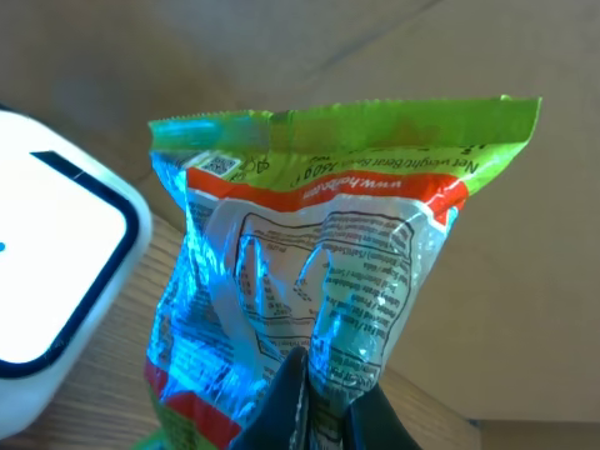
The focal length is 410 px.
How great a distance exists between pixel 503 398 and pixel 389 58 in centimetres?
54.9

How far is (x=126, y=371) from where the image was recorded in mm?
261

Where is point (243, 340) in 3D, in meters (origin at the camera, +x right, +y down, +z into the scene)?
(-0.016, 0.033, 0.117)

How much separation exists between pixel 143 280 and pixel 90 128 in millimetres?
104

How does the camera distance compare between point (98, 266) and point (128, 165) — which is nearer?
point (98, 266)

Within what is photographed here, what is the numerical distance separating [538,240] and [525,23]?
0.537ft

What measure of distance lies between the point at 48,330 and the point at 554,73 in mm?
250

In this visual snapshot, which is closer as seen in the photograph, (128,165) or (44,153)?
(44,153)

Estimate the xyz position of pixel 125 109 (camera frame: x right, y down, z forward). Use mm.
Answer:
(-101, -67, 241)

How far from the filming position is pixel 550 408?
565 mm

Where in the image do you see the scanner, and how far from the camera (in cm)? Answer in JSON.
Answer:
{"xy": [16, 251], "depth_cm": 16.6}

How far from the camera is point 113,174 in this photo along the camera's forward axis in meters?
0.191

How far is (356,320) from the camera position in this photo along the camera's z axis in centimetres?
7.7

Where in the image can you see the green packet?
(329, 275)

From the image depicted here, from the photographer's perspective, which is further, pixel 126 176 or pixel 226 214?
pixel 126 176

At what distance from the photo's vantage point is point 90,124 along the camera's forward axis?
25.4 centimetres

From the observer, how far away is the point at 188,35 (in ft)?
0.648

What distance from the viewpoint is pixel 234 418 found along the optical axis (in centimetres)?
11.2

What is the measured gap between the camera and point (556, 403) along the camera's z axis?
1.787 ft
